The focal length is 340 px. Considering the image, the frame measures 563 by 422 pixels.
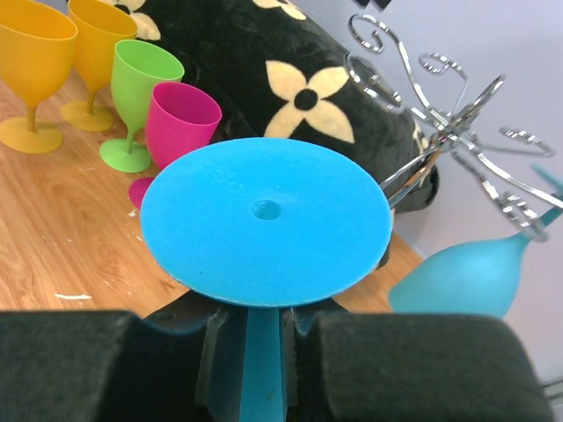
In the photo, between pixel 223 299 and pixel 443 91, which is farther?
pixel 443 91

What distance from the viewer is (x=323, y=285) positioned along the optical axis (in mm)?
86

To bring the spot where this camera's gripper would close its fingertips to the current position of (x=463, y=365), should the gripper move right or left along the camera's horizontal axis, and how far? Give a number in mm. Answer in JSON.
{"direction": "right", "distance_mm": 23}

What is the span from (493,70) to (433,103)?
0.351 ft

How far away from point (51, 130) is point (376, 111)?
0.47m

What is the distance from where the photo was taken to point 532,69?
549 mm

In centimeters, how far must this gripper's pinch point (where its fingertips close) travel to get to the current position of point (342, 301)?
43.1

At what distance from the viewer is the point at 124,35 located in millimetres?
433

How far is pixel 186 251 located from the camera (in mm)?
90

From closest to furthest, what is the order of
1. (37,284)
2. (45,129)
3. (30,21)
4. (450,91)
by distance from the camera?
(37,284) → (30,21) → (45,129) → (450,91)

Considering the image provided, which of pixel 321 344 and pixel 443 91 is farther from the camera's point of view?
pixel 443 91

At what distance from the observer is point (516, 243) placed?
0.28 meters

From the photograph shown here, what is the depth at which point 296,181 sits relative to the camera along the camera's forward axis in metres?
0.11

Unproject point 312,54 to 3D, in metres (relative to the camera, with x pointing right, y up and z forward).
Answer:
(0.050, 0.227, 0.501)

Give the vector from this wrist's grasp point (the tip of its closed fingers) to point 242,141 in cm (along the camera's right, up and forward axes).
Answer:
(-0.7, 4.5, -2.2)

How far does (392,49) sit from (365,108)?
10.88 inches

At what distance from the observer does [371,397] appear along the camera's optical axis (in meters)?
0.03

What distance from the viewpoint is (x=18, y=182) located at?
41.6cm

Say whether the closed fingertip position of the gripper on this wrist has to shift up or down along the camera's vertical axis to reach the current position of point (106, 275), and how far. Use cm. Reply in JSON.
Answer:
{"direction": "down", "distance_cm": 5.8}

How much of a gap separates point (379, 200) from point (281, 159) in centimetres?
3.7

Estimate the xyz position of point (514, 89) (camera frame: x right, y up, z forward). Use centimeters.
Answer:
(39.7, 20.2, 57.1)

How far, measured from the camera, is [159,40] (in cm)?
54.3

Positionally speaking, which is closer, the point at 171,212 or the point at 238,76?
the point at 171,212

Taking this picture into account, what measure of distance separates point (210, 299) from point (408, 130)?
1.643ft

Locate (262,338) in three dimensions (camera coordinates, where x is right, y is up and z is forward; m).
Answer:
(-0.005, -0.039, 0.103)

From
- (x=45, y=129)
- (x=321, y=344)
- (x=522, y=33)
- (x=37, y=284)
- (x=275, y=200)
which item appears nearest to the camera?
(x=321, y=344)

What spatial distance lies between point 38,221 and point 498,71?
724mm
